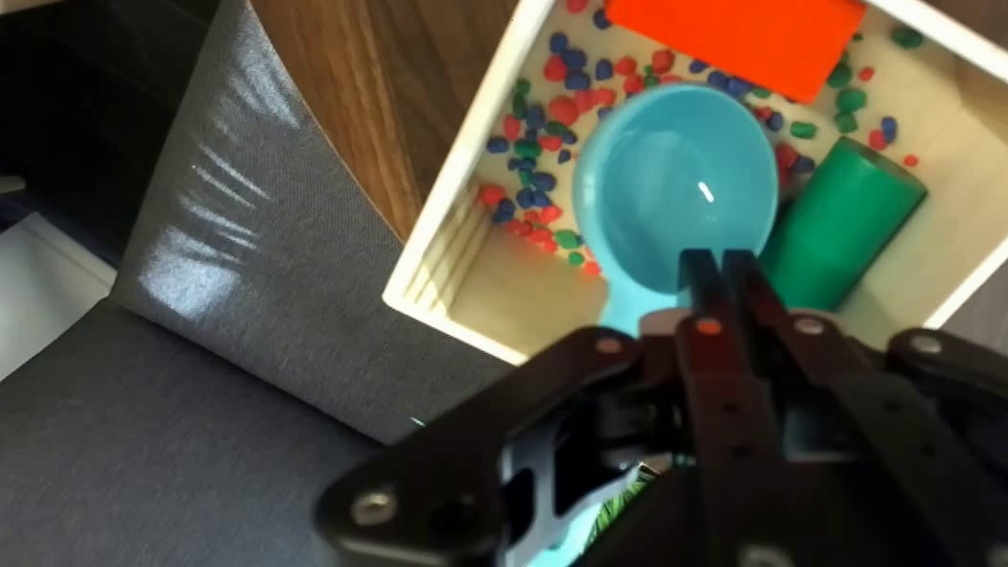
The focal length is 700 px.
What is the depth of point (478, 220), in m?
0.23
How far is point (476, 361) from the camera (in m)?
1.12
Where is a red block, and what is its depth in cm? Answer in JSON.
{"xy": [736, 1], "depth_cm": 17.5}
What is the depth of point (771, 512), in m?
0.07
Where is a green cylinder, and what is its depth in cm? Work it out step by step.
Position in the image: (847, 222)
Edges: (795, 199), (874, 260)
Size in pixels = √((874 − 795)² + (260 − 199)²) = 100 px
Actual size ≈ 3.0 cm
Distance = focal length × actual size / size in pixels = 700 × 3.0 / 100 = 21.0 cm
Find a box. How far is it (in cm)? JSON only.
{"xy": [903, 5], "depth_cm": 14.6}
